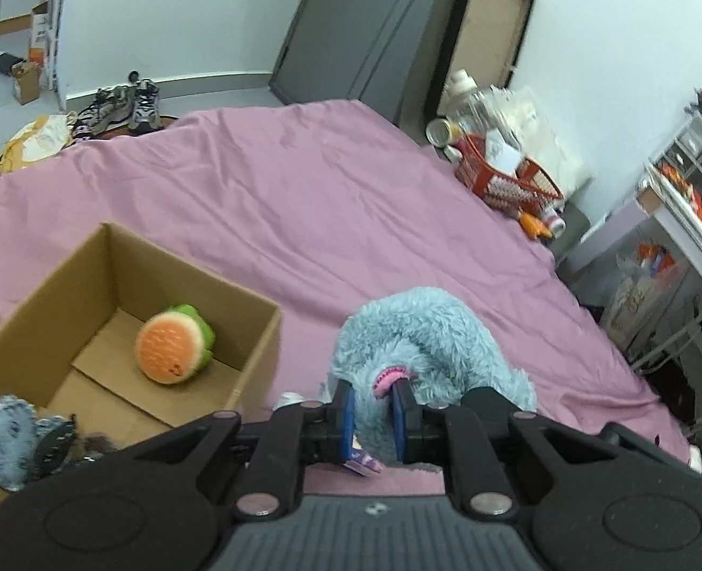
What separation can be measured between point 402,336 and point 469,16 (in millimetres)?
810

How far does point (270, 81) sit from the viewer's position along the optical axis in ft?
5.062

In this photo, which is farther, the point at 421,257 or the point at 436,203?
the point at 436,203

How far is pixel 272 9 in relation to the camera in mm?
1245

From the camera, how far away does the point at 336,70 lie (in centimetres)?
131.9

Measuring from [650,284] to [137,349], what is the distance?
933 mm

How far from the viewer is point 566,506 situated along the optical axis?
0.171 ft

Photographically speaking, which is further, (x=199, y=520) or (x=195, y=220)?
(x=195, y=220)

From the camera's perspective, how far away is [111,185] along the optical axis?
1.196 ft

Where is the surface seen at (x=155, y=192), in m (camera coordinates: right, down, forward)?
(-0.209, -0.099, 0.381)

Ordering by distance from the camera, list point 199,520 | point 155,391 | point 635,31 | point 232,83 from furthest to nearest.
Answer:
1. point 232,83
2. point 635,31
3. point 155,391
4. point 199,520

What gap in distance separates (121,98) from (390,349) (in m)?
1.313

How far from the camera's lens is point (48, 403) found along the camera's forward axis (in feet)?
0.727

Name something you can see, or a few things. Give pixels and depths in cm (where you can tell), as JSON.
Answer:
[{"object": "pink bedsheet", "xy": [299, 214], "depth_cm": 44.3}, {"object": "grey-blue plush", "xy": [8, 433]}, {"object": "red basket", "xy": [507, 182], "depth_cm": 62.9}, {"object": "open cardboard box", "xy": [187, 267], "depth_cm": 24.4}, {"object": "fluffy light-blue plush toy", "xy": [422, 342], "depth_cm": 14.2}, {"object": "burger-shaped plush", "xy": [171, 348], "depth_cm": 24.8}]

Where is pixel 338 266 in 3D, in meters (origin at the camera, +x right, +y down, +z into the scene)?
(-0.013, -0.020, 0.412)

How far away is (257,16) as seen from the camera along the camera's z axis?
123.2 cm

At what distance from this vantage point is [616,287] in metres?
0.804

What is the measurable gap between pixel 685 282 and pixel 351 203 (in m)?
0.889
